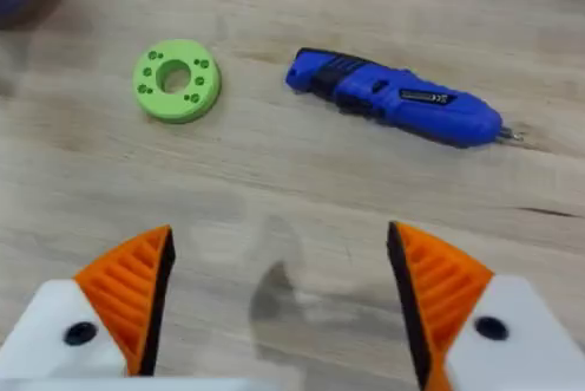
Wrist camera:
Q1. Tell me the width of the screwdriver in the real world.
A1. 0.051 metres.

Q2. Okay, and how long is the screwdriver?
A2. 0.234 metres.

